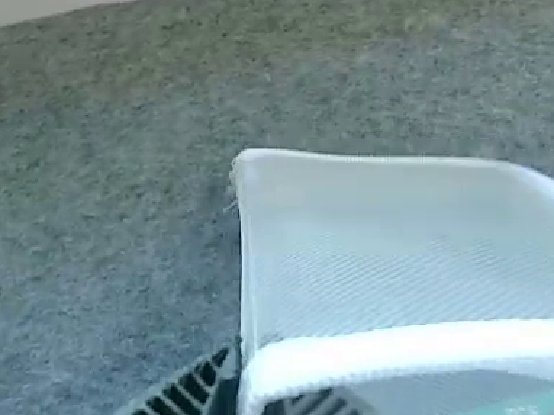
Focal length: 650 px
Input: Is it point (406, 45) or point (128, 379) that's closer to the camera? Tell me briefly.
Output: That's point (128, 379).
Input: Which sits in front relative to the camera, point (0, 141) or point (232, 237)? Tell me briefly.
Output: Going with point (232, 237).
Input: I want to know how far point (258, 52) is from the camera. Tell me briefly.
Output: Point (258, 52) sits about 41.1 cm away.
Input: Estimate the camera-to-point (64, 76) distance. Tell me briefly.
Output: Around 43.1 cm.
